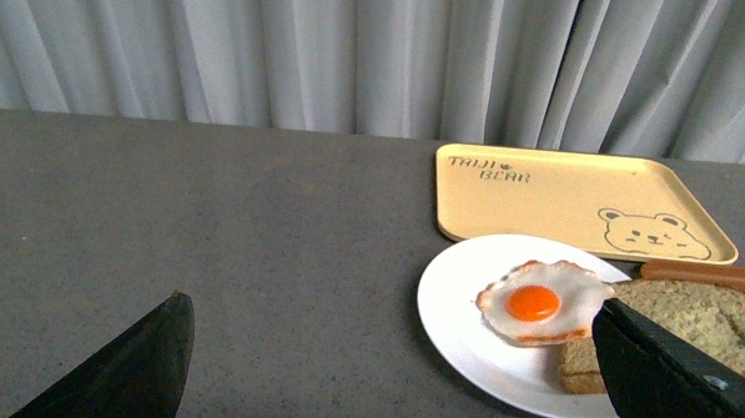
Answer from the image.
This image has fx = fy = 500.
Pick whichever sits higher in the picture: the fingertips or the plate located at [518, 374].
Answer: the fingertips
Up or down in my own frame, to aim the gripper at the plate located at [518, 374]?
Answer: down
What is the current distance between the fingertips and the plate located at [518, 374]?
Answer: 31.9cm
